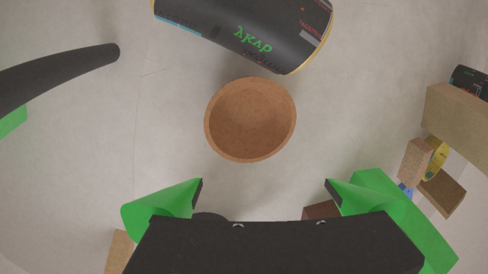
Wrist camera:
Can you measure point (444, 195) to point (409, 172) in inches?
6.2 in

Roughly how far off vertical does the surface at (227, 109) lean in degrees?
90 deg

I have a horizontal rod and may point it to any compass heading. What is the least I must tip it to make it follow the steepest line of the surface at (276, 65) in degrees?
59 deg

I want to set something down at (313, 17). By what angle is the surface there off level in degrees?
11 deg

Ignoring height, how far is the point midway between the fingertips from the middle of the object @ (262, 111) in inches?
0.6 in

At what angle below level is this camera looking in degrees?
60 deg

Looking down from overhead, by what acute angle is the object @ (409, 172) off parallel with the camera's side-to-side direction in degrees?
82 deg

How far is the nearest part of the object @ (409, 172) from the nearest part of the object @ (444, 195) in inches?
3.6 in

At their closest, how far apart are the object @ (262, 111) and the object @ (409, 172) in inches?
10.4 in

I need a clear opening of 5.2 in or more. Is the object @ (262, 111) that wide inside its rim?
No

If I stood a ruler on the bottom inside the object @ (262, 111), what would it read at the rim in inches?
1.0 in

